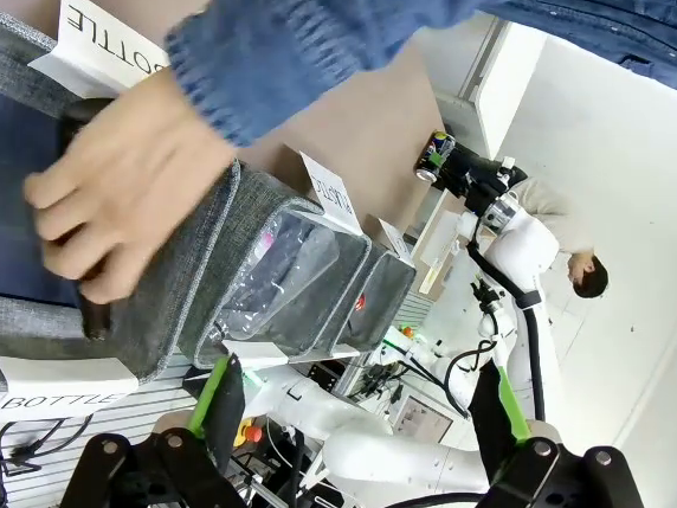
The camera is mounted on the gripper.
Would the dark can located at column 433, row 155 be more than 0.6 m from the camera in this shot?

yes

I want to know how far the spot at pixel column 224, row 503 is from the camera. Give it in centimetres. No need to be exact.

7

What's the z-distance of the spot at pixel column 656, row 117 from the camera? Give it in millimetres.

2350

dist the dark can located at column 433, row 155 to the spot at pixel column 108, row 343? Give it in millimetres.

784

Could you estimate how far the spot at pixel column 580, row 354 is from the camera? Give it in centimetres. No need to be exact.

300

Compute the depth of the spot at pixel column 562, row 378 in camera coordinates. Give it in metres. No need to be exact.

3.02

